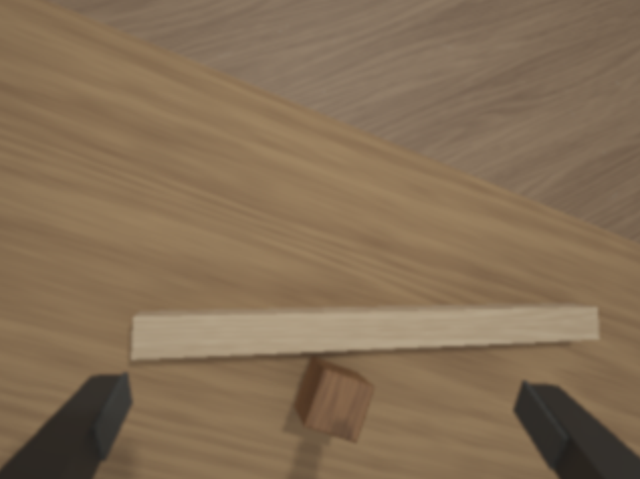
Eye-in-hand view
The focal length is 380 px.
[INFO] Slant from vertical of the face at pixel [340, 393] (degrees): 90
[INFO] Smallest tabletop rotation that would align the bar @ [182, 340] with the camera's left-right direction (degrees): 1
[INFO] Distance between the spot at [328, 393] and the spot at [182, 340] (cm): 6.9
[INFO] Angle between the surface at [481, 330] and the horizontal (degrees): 0
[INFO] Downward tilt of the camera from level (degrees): 74
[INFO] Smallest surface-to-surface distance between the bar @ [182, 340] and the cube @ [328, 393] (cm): 0.6
